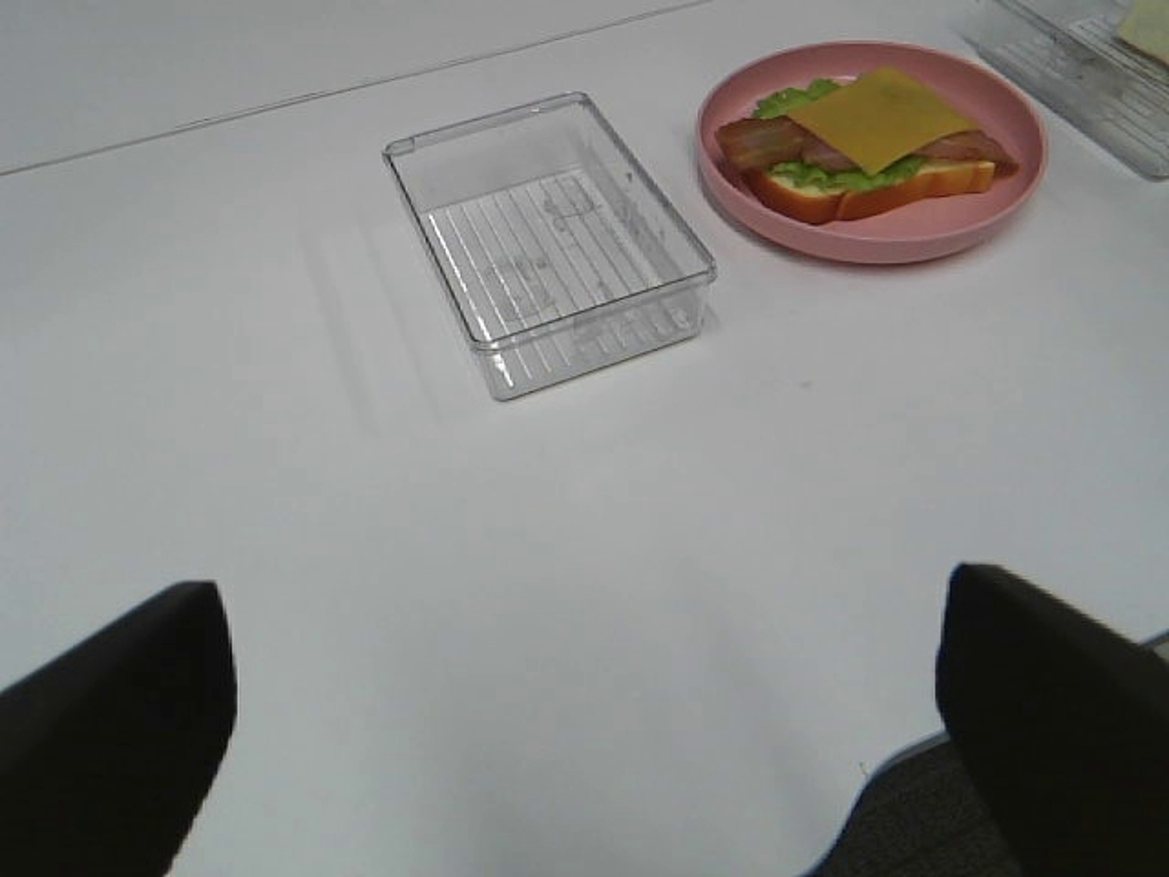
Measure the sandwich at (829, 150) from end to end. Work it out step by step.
Real span ≈ 14.6 cm
Opposite edges: (737, 171), (972, 119)
Span in the image = sqrt((972 - 737)^2 + (171 - 119)^2) = 241 px
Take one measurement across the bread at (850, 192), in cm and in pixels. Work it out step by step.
Real span ≈ 13.9 cm
Opposite edges: (758, 198), (988, 185)
Span in the image = sqrt((988 - 758)^2 + (198 - 185)^2) = 230 px
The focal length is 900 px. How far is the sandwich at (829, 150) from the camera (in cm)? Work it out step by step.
Distance = focal length * real span / span in the image = 900 * 14.6 / 241 = 54.5 cm
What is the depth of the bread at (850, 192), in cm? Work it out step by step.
Distance = focal length * real span / span in the image = 900 * 13.9 / 230 = 54.4 cm
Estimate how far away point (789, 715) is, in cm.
35.7
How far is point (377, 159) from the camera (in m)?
0.621
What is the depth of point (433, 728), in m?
0.362
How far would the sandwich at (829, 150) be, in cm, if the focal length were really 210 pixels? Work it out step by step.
Distance = focal length * real span / span in the image = 210 * 14.6 / 241 = 12.7 cm
